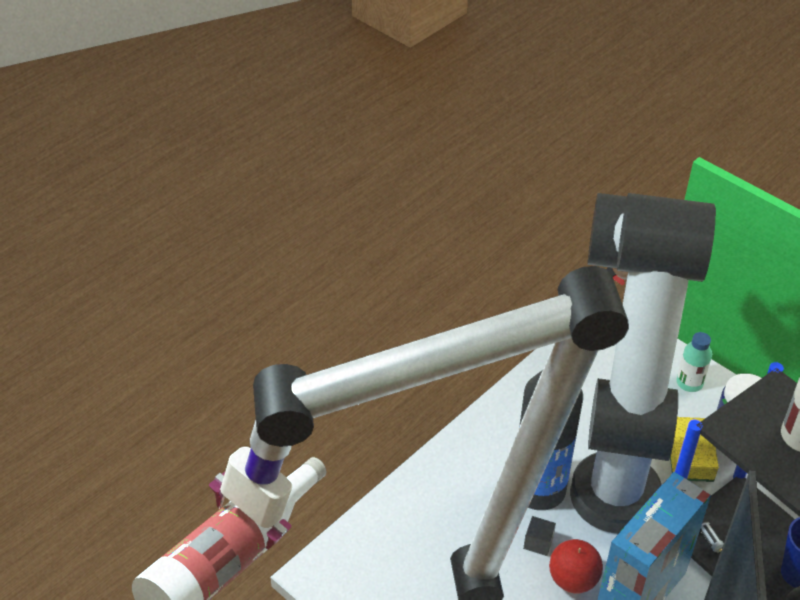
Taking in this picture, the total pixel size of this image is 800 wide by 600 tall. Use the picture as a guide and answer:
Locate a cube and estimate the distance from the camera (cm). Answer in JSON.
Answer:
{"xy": [539, 535], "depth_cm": 193.4}

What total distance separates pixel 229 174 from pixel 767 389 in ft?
6.592

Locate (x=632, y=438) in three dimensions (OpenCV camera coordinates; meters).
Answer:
(0.337, 0.201, 1.843)

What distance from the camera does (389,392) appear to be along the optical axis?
4.561 feet

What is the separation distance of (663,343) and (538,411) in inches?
15.35

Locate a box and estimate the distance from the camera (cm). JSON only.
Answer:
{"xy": [655, 543], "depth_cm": 173.1}

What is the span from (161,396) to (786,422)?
162.1 cm

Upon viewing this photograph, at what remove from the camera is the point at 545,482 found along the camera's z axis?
6.425ft

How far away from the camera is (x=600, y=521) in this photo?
1970 mm

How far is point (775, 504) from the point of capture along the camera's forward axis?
79.31 inches

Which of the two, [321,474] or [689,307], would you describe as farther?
[689,307]

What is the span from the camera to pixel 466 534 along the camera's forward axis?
6.491 feet

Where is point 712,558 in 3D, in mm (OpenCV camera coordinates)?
(477, 395, 1943)

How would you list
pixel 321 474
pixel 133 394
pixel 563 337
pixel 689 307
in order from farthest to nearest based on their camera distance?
pixel 133 394, pixel 689 307, pixel 321 474, pixel 563 337

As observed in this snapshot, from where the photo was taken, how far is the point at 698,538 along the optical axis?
1.968 metres

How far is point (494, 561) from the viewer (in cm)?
166.6

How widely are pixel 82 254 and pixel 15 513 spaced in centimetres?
80.3

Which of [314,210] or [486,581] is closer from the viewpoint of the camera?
[486,581]

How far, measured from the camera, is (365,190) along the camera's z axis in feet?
11.406
